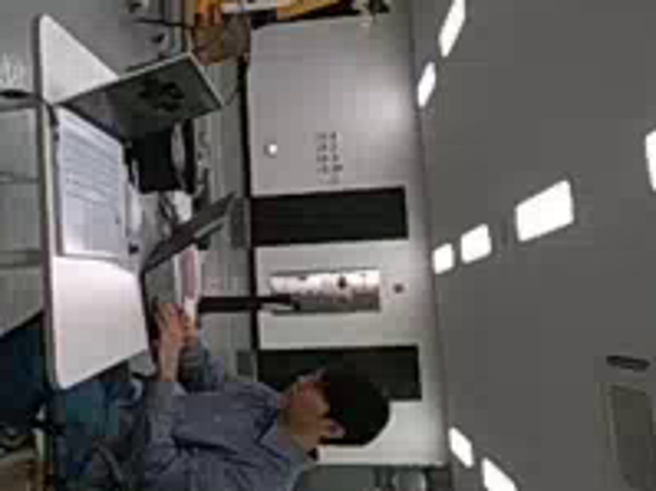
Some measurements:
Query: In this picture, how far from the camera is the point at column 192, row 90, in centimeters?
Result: 125 cm
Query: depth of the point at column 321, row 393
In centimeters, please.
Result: 177 cm
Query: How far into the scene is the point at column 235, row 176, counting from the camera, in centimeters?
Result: 777 cm
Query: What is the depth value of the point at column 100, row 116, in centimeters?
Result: 121 cm
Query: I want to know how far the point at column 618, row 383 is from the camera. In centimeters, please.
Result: 412 cm
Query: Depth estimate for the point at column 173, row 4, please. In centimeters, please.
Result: 533 cm
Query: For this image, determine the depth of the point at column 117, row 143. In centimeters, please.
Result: 138 cm
